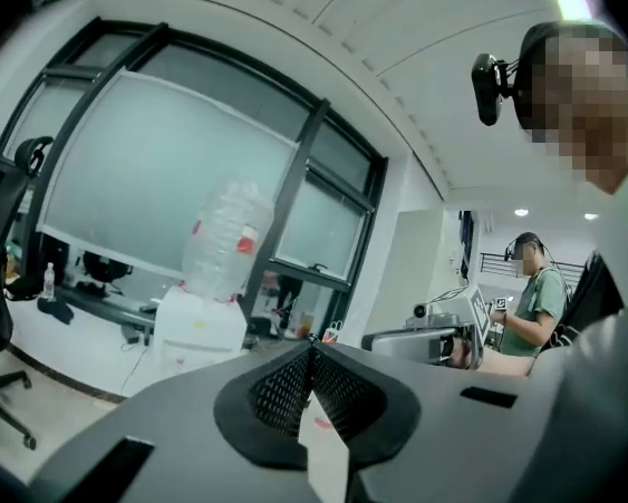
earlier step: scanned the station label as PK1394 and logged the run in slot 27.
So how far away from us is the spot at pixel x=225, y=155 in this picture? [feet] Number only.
3.2
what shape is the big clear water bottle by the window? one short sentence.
it's roughly a cylinder with rounded, ridged sides.
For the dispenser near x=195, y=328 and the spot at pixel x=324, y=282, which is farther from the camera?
spot at pixel x=324, y=282
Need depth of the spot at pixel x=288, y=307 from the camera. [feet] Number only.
5.1
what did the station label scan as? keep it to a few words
it scanned as PK1394
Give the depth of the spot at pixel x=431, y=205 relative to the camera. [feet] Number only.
6.4
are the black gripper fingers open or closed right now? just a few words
nearly closed, tips together
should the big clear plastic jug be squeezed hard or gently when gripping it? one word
gently
